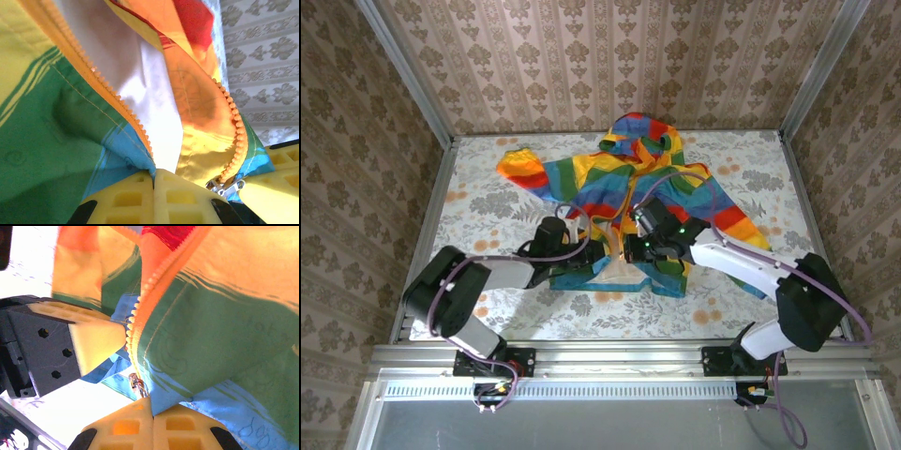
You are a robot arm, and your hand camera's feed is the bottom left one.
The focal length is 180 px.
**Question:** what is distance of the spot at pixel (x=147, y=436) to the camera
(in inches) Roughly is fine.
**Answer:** Looks like 2 inches.

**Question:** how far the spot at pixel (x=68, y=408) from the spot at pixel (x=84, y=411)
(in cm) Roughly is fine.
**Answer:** Around 3 centimeters, point to point.

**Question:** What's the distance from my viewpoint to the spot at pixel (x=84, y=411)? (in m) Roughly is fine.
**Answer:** Around 0.25 meters.

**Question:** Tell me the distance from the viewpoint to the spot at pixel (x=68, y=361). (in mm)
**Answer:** Its depth is about 113 millimeters.

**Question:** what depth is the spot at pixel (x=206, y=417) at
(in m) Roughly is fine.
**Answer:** Maybe 0.07 meters.

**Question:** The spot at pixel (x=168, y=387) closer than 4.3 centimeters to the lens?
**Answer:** no

